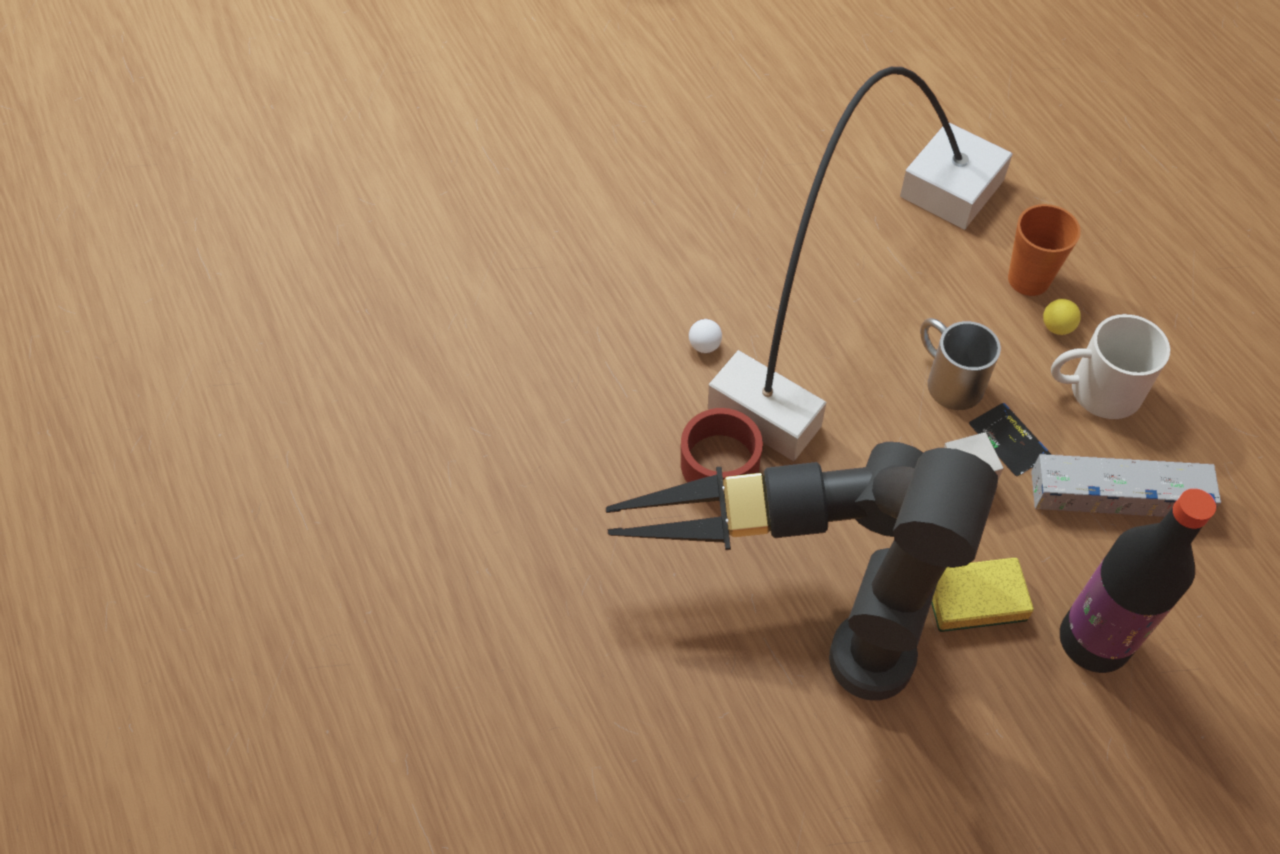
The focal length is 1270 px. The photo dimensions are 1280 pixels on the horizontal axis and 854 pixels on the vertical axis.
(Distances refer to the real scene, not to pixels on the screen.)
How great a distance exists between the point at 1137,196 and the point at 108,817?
142.1cm

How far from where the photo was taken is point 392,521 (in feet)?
4.68

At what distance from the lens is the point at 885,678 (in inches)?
50.52

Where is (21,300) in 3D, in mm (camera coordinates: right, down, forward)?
(-780, -160, 1600)

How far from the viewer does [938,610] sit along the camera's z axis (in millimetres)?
1336

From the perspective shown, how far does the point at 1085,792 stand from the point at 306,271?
3.583 ft

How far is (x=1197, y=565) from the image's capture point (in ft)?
4.53

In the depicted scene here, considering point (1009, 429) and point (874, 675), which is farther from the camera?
point (1009, 429)

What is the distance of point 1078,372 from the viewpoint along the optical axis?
4.860ft

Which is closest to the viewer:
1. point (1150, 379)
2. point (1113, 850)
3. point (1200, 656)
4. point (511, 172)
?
point (1113, 850)

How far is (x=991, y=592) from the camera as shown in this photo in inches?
52.65

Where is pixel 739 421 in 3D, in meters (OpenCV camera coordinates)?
(0.113, -0.006, 1.439)

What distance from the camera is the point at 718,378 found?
4.770 ft

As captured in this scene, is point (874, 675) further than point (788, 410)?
No

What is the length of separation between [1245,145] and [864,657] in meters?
0.95

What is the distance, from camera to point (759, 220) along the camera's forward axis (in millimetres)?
1648

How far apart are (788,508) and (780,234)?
50.1 centimetres
